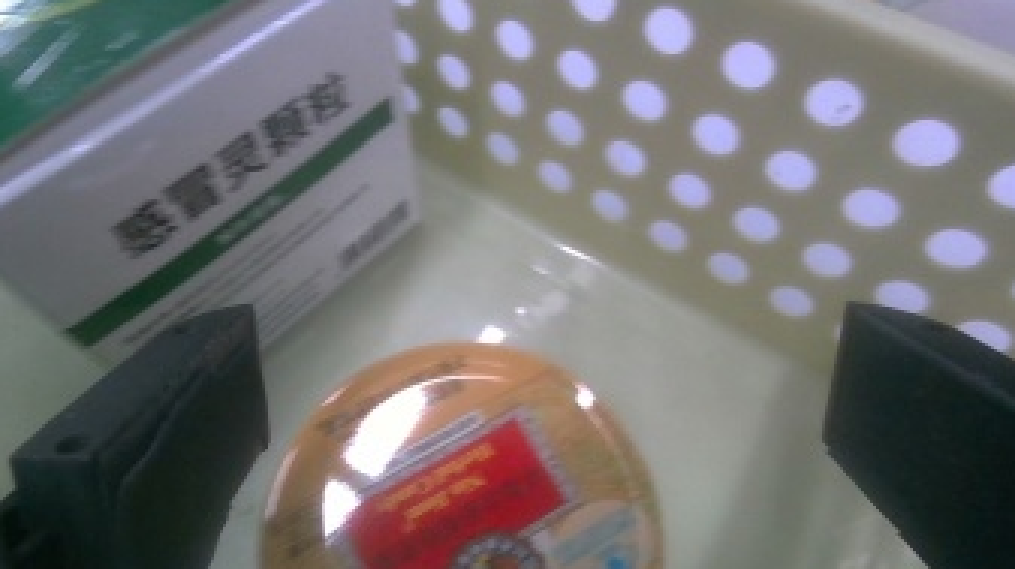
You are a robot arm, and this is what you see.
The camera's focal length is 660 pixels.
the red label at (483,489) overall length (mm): 36
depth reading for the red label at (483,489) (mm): 115
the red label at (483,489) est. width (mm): 15
